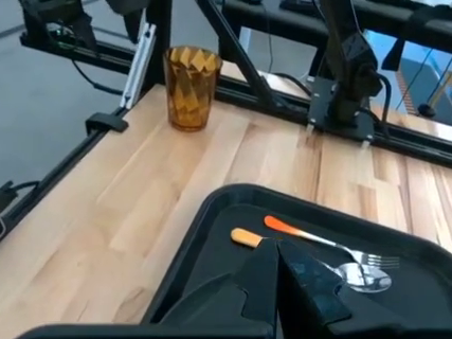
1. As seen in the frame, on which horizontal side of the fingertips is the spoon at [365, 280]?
right
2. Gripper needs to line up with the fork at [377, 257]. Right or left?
right
